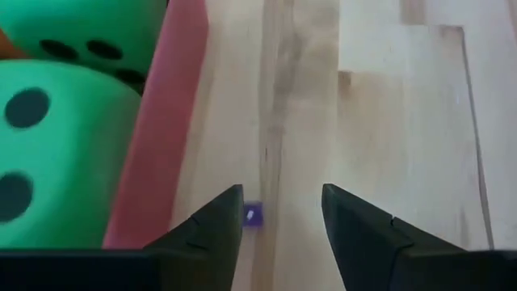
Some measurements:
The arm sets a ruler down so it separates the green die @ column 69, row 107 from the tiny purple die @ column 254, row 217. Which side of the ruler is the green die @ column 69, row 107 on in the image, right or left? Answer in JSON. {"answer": "left"}
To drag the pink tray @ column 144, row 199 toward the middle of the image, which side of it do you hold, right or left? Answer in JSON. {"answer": "right"}
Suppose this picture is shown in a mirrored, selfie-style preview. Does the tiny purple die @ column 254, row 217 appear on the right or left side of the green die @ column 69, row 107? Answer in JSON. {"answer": "left"}
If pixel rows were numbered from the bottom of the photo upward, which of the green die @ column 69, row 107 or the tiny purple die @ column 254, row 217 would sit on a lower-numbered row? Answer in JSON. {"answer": "the tiny purple die"}
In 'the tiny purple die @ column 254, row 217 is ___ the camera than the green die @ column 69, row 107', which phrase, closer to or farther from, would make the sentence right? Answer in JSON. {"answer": "farther from"}
